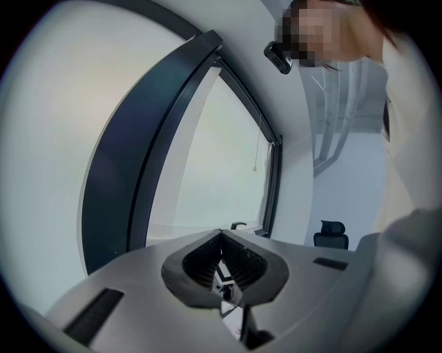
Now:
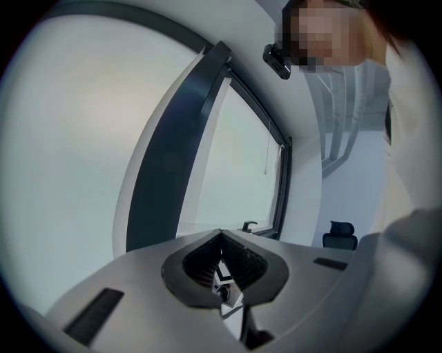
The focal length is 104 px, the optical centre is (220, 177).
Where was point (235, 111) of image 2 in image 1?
[223, 102]
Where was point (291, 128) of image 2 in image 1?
[282, 126]
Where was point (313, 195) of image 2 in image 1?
[304, 194]
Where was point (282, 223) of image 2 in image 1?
[272, 223]
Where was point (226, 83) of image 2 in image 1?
[215, 72]
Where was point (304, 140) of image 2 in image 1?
[295, 138]
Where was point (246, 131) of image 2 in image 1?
[234, 125]
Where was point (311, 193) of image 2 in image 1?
[302, 192]
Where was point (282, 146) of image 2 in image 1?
[272, 144]
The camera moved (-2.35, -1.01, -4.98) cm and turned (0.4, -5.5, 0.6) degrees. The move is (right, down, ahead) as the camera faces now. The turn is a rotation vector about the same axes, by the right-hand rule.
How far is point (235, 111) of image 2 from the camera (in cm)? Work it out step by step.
In image 1: (223, 102)
Lens distortion: too large to triangulate
Estimated depth: about 48.3 cm
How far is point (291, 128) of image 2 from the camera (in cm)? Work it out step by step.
In image 1: (282, 126)
Lens distortion: too large to triangulate
Estimated depth: about 75.3 cm
